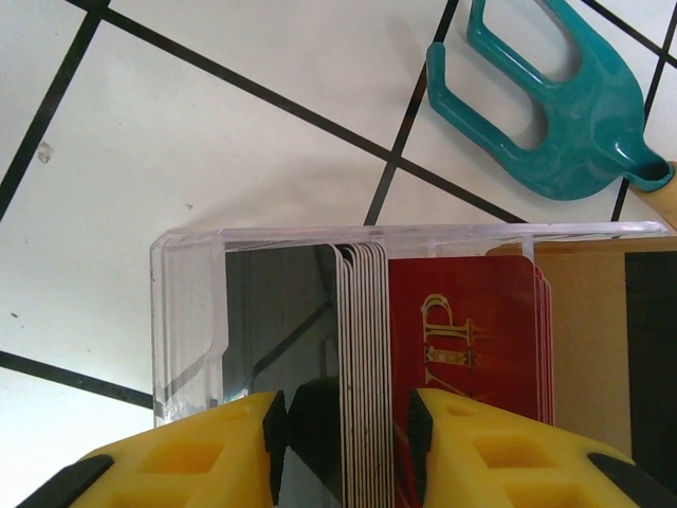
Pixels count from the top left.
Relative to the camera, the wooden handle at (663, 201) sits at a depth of seventeen centimetres.
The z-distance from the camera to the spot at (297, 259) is nine centimetres.
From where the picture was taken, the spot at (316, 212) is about fourteen centimetres away.
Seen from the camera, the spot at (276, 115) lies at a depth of thirteen centimetres.
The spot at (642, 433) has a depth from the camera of nine centimetres.
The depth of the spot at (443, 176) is fifteen centimetres.
